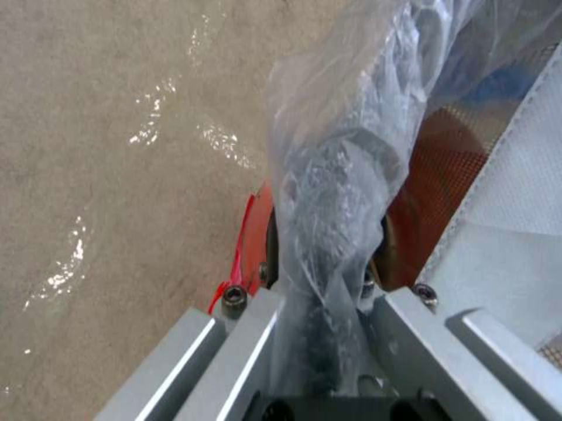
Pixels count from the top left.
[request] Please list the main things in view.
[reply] Clear plastic, metal gripper parts, white mesh fabric, brown surface
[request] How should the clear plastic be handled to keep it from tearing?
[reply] It should be gripped gently and kept away from sharp edges.
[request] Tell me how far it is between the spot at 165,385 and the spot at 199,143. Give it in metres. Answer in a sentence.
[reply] The distance is about 0.443 m.
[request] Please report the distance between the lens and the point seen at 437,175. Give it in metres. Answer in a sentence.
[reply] The point seen at 437,175 sits about 0.141 m away.
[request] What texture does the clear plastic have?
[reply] Wrinkled and crumpled
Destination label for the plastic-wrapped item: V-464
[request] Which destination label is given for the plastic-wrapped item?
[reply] The destination label given for the plastic-wrapped item is V-464.
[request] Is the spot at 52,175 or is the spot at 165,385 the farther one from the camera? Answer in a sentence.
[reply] The more distant is the spot at 52,175.
